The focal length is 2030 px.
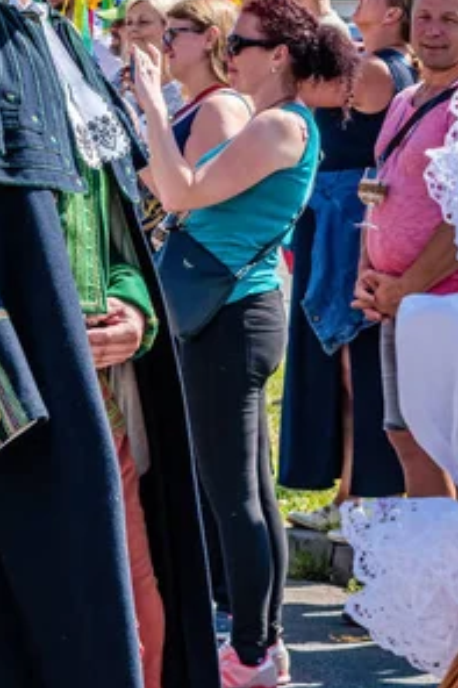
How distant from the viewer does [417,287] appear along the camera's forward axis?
553 centimetres

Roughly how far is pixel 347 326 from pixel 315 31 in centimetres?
151

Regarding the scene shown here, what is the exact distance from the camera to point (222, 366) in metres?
5.37

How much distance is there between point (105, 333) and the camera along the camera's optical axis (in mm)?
3707

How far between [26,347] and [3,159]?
12.9 inches

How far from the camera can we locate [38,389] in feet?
11.3

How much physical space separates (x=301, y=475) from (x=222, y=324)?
1.76m

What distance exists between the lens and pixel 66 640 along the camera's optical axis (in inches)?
135

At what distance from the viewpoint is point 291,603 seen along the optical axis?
6.73 meters

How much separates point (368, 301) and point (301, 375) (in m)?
1.39

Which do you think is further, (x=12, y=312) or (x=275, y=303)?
(x=275, y=303)

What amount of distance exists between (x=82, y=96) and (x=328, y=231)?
321 centimetres

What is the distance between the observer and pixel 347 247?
693cm

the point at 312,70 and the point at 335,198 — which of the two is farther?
the point at 335,198

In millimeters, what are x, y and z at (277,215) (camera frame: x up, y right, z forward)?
(344, 130, 5441)

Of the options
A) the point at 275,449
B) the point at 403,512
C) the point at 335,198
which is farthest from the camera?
the point at 275,449

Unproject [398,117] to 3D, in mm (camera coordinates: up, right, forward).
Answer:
(674, 504, 6083)

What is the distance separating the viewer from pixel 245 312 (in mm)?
5426

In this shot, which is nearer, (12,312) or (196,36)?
(12,312)

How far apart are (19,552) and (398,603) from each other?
1.11 meters

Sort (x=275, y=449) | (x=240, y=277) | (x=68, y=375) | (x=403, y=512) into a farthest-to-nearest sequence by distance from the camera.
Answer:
1. (x=275, y=449)
2. (x=240, y=277)
3. (x=68, y=375)
4. (x=403, y=512)

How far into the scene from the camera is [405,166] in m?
5.65

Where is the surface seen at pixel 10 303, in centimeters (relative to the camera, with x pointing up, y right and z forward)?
(7, -38, 349)
